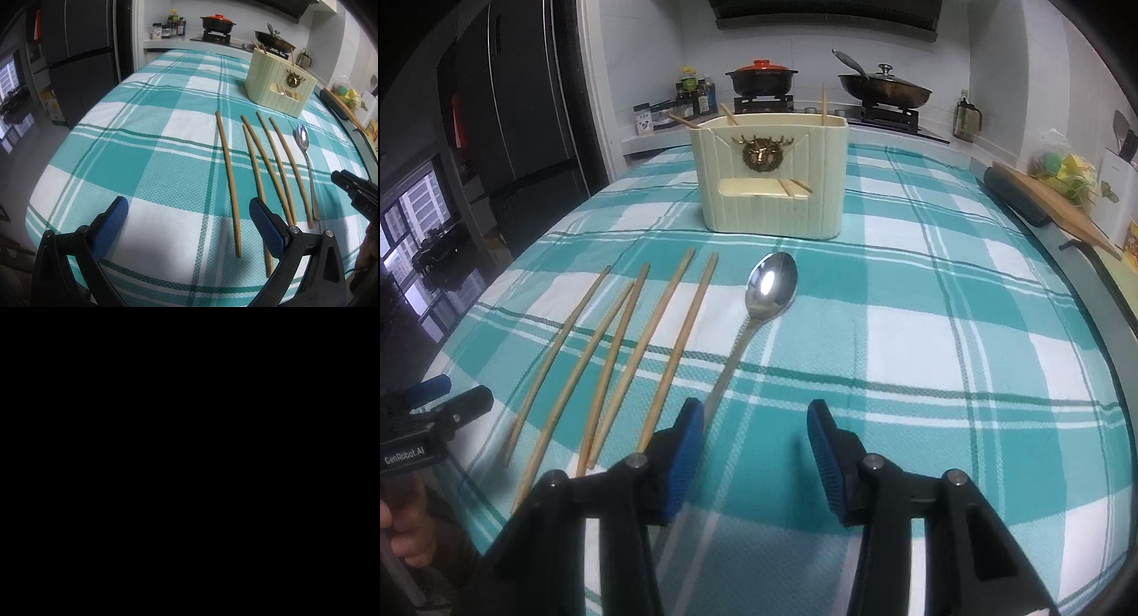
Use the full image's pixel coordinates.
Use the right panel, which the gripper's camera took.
Of the two, point (x=658, y=264) and the gold stag-head emblem at (x=766, y=151), the one nearest the camera is the gold stag-head emblem at (x=766, y=151).
The metal spoon at (x=759, y=313) appears at a camera distance of 22.1 cm.
The segment joining point (x=658, y=264) and the gold stag-head emblem at (x=766, y=151) has a length of 15.8 cm.
A straight line from point (x=635, y=496) to the metal spoon at (x=759, y=313) would be 17.2 cm long.
In terms of distance to the camera, between point (x=635, y=496) and point (x=787, y=535) the larger belongs to point (x=787, y=535).
Measured in 3D, the distance from point (x=654, y=127) to point (x=556, y=409) is 96.0 cm.
Point (x=902, y=282) lies at roughly 24.4 cm from the camera.
Point (x=556, y=409) lies at roughly 17.0 cm from the camera.
